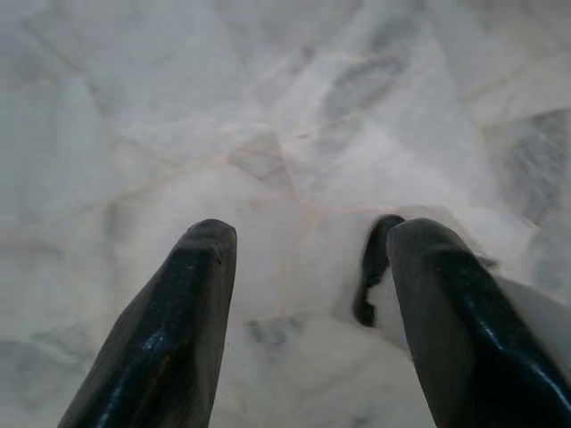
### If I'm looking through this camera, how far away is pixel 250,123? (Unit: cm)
64

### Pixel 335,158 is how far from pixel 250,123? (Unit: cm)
16

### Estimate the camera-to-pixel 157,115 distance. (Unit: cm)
66

